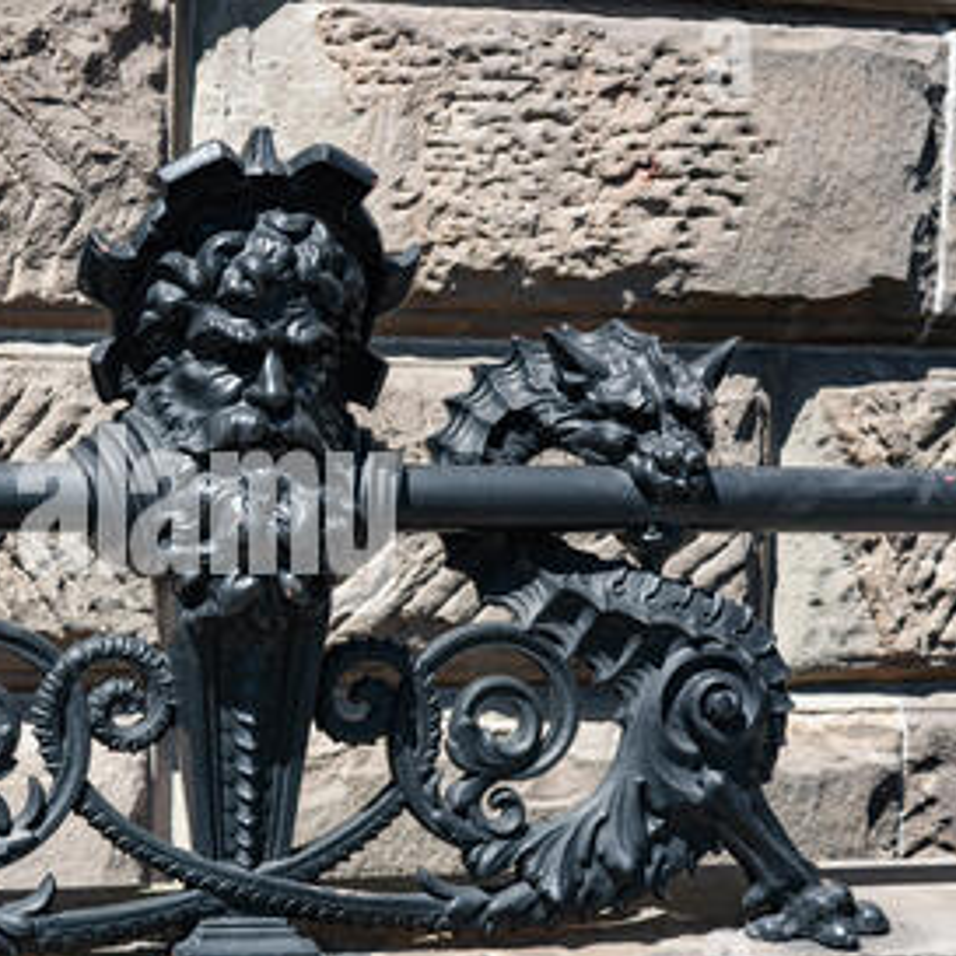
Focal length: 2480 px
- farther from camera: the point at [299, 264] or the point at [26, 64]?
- The point at [26, 64].
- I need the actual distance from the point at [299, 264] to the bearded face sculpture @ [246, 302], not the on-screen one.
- Roughly 0.05 meters.
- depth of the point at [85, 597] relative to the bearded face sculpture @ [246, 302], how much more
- Roughly 0.64 meters.
